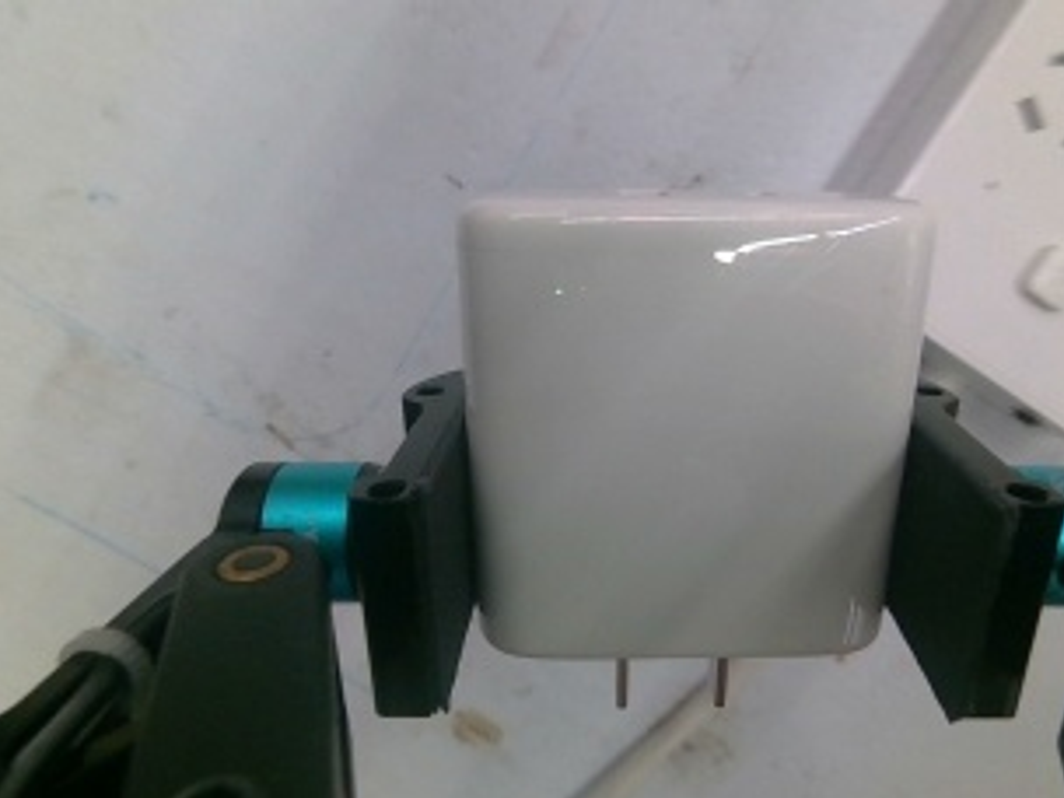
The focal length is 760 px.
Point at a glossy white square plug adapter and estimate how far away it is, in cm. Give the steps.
Position in the image: (691, 327)
Opposite edges: (696, 197), (696, 652)
Apparent size = 652 - 197 = 455 px
Actual size: about 5.4 cm
Depth = focal length * actual size / apparent size = 760 * 5.4 / 455 = 9.0 cm
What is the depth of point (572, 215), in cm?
7.9
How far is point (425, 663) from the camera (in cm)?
8.0
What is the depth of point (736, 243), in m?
0.080
